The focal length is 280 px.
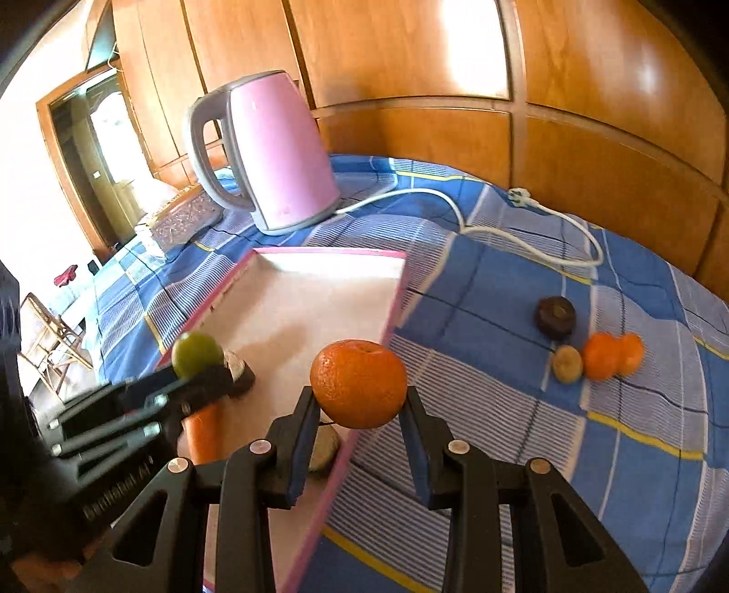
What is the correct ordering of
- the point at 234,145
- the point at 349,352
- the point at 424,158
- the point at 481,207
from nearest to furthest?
the point at 349,352 < the point at 234,145 < the point at 481,207 < the point at 424,158

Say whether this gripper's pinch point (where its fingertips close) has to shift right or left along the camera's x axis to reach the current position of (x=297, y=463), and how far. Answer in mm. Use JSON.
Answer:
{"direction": "left", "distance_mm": 20}

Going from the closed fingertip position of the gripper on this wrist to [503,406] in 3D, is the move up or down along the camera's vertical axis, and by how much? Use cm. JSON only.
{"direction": "down", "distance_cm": 2.4}

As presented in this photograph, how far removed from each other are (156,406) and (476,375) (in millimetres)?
198

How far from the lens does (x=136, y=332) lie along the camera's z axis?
29.1 cm

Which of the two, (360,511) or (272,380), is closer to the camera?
(360,511)

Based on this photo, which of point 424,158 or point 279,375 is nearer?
point 279,375

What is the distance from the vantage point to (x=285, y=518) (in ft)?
0.443

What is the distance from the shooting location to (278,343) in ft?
0.773

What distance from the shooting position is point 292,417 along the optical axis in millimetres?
94

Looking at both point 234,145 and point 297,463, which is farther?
point 234,145

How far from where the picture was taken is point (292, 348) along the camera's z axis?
22.9 cm

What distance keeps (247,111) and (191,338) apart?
0.296 m

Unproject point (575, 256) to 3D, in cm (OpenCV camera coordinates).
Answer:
(24.2, -6.9, 23.7)

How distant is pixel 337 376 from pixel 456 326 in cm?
14.9

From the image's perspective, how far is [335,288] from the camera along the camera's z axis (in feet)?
0.889

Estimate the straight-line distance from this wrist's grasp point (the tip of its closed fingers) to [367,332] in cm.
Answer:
10.1

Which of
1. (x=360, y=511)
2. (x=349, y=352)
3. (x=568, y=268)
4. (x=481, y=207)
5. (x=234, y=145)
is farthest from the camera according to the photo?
(x=481, y=207)

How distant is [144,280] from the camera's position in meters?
0.423

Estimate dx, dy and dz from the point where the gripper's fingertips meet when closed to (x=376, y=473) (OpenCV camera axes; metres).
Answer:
(0.010, 0.058, 0.023)

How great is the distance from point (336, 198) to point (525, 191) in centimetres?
28.8

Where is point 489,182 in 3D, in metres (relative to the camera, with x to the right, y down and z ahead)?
(0.207, -0.216, 0.371)

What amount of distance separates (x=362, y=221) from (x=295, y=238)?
0.300 ft

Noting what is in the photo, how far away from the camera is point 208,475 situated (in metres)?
0.066

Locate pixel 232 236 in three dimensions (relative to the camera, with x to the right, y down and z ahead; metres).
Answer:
(-0.213, -0.139, 0.427)

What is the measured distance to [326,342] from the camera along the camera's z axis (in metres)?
0.227

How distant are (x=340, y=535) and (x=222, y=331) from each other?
21.3 centimetres
